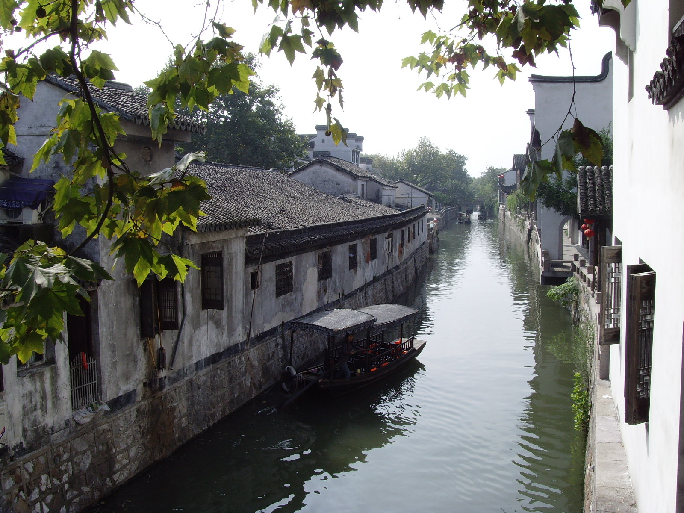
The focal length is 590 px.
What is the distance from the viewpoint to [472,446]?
11125 millimetres

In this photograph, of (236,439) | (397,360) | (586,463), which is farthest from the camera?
(397,360)

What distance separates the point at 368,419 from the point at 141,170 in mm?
6754

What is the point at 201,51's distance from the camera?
3.43 m

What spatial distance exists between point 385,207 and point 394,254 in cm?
606

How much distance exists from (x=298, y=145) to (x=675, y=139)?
34.4m

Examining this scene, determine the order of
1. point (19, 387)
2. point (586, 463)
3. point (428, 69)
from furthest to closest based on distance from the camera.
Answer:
point (586, 463)
point (19, 387)
point (428, 69)

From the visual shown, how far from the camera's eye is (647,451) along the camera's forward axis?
5.00 m

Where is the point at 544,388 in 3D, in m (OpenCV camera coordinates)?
(4.82, 3.14, 14.08)

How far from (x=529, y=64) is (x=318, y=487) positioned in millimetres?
7834

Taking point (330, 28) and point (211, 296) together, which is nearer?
point (330, 28)

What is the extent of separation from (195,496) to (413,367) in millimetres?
7829

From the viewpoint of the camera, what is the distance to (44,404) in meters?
8.02

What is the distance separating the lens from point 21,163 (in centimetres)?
938

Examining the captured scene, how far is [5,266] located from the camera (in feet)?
10.6

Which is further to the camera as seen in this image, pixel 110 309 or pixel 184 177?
pixel 110 309

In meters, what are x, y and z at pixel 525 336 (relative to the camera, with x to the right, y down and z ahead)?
(5.79, 2.52, 18.73)

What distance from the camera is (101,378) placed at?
29.8 feet

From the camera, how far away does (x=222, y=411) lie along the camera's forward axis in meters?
11.9

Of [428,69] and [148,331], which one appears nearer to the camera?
[428,69]

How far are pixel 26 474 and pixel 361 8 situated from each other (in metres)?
7.18

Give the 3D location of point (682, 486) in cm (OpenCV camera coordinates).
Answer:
(205, 138, 356)

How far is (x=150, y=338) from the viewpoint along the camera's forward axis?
10164mm
